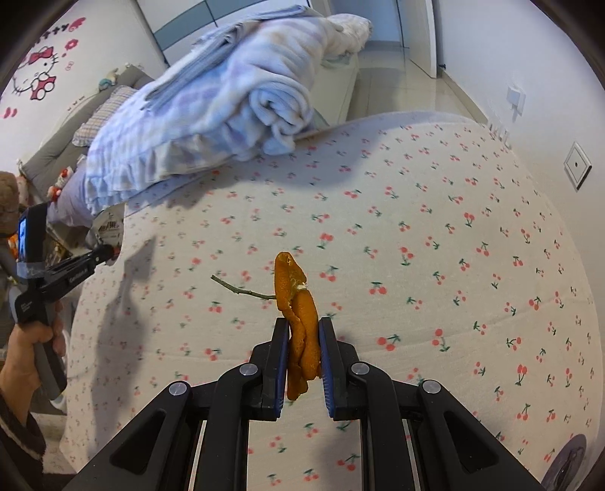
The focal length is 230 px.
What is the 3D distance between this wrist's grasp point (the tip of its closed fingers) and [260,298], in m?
0.089

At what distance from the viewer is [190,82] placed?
0.216m

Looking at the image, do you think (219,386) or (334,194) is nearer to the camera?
(219,386)

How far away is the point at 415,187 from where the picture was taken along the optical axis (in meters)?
0.226

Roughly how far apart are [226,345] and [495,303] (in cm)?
24.1

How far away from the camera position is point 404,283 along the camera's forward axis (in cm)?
18.1

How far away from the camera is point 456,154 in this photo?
0.237 metres

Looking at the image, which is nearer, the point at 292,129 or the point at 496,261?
the point at 496,261

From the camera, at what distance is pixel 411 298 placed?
17.4cm

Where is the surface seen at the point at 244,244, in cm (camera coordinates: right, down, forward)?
(-6.4, -2.3, 24.4)

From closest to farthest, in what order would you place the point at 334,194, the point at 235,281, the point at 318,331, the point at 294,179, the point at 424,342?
the point at 318,331 → the point at 424,342 → the point at 235,281 → the point at 334,194 → the point at 294,179

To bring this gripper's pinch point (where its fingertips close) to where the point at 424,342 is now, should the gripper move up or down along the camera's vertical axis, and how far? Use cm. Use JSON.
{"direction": "down", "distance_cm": 2.2}

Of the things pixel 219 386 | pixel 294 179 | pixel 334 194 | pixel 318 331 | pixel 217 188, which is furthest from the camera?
pixel 217 188

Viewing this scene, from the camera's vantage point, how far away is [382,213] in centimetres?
22.0

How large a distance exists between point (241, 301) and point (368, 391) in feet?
0.548

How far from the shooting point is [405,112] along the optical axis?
296mm

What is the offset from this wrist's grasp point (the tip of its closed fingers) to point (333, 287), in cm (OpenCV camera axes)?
(2.3, -1.8, 6.6)

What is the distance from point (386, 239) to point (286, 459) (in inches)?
8.18

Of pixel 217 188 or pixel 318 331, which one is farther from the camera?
pixel 217 188

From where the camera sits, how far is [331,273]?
0.203 m

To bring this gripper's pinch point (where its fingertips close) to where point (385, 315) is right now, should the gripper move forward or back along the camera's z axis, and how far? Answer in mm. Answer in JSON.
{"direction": "forward", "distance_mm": 44}

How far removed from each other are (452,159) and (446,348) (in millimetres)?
236

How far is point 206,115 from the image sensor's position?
9.13 inches

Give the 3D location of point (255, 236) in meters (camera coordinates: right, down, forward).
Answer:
(-0.053, -0.031, 0.246)

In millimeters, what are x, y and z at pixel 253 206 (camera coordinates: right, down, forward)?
(-61, -71, 269)

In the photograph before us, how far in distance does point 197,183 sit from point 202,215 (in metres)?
0.084

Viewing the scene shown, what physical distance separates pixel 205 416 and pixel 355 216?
0.210 metres
